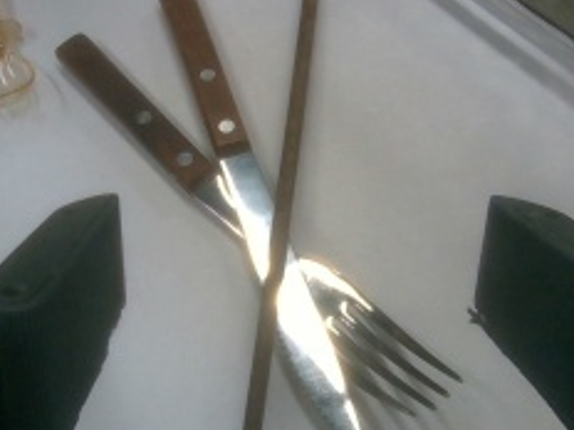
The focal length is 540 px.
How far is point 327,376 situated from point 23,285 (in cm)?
11.5

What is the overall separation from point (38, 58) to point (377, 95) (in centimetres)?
15.1

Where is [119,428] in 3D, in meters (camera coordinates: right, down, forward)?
(-0.051, 0.065, 0.163)

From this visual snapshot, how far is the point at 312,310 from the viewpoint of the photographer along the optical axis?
176 millimetres

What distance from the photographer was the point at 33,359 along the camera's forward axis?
0.212 feet

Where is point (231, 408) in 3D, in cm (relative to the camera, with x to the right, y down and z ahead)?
(-1.7, 5.8, 16.4)

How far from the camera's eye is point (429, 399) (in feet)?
0.535

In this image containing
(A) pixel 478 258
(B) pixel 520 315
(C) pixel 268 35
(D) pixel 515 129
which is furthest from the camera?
(C) pixel 268 35

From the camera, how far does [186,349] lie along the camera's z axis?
17.2 centimetres

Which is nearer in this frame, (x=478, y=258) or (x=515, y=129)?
(x=478, y=258)

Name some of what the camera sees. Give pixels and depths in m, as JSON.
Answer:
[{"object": "wooden-handled knife", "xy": [221, 127], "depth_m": 0.197}, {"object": "fork", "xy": [149, 127], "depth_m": 0.201}]

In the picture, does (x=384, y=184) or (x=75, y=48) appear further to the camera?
(x=75, y=48)

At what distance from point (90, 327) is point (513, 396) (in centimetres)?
12.9

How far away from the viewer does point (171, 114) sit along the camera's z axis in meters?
0.215

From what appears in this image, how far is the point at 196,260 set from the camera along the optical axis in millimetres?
186

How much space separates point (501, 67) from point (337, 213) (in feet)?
0.301

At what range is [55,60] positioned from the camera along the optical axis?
0.232 metres

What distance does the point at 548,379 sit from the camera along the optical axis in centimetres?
8.5
